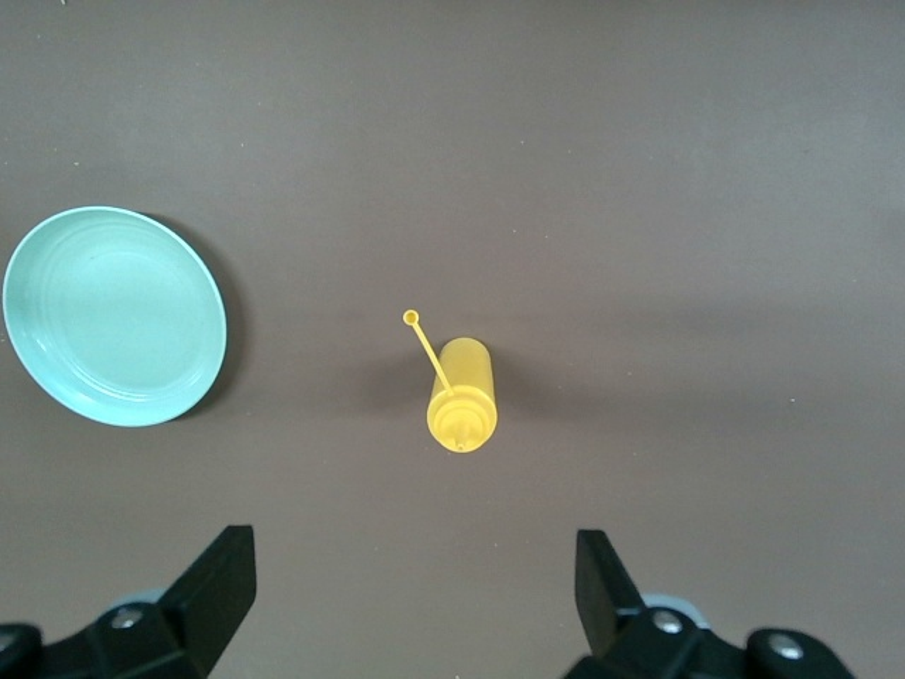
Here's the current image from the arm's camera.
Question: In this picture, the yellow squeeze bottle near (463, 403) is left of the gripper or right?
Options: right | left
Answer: right

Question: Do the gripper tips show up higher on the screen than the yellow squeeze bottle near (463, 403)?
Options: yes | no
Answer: no

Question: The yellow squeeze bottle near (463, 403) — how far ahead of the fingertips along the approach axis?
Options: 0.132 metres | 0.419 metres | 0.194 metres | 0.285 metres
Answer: 0.194 metres

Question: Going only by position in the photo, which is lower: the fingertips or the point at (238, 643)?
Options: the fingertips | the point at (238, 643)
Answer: the point at (238, 643)

